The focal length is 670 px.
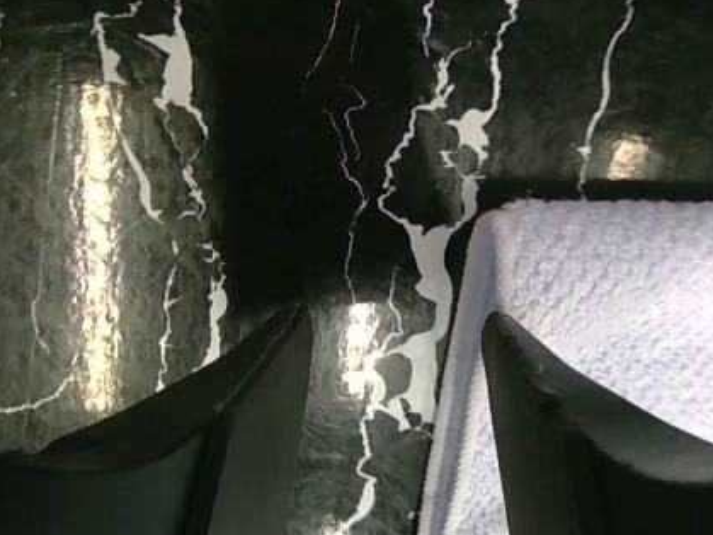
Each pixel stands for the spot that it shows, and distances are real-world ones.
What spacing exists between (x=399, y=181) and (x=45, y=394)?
97 mm

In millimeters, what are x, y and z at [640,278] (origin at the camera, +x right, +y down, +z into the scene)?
(71, 3, 161)

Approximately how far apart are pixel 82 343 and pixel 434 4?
0.110m

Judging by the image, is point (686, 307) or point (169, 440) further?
point (686, 307)

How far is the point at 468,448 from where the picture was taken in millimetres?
178

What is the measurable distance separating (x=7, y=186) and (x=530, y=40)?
0.116 m

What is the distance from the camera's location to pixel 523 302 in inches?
6.29

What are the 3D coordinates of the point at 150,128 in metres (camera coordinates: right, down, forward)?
(-0.043, -0.029, 0.141)

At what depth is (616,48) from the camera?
146mm

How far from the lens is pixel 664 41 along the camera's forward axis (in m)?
0.147

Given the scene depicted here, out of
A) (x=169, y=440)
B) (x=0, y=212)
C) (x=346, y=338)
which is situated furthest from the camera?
(x=346, y=338)

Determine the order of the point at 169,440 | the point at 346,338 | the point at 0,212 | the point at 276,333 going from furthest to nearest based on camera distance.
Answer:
the point at 346,338 → the point at 0,212 → the point at 276,333 → the point at 169,440

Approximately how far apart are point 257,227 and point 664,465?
107 mm

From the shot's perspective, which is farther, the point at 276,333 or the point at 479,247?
the point at 479,247

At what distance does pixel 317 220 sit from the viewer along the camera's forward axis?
0.154 metres

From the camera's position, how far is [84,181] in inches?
5.67

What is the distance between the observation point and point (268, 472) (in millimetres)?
107

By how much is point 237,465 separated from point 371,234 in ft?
0.256

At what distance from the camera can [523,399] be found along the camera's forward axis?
0.105 metres

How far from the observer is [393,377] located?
0.173 metres

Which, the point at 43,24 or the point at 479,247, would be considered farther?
the point at 479,247

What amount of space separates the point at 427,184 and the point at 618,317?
6.1cm

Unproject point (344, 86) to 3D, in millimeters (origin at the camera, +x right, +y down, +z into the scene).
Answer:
(-2, -39, 142)
